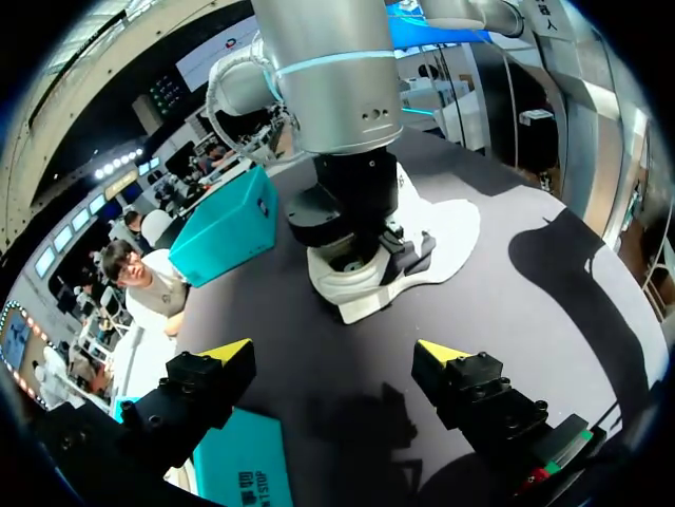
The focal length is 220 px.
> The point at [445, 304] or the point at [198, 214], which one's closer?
The point at [445, 304]
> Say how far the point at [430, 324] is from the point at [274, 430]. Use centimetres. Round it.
~25cm
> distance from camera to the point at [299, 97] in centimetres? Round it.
~13cm
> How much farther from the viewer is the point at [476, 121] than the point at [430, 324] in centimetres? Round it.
~114cm
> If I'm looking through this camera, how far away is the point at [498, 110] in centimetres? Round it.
~119cm
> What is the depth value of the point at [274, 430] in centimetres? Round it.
~22cm
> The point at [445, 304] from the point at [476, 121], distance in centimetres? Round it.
~203cm
